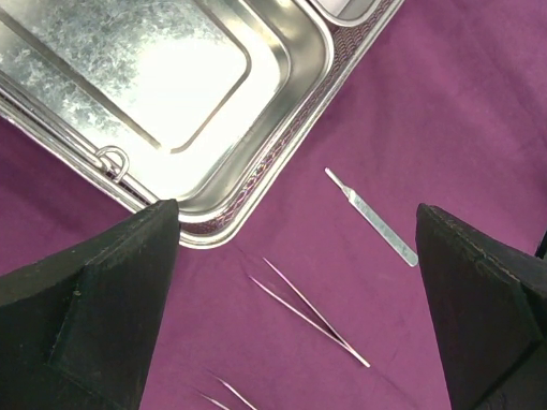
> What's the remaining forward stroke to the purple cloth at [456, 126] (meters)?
Close to 0.219 meters.
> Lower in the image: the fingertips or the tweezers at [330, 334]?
In the image, the tweezers at [330, 334] appears lower than the fingertips.
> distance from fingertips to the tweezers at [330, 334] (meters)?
0.238 meters in a straight line.
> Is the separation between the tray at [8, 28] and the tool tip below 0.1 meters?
no
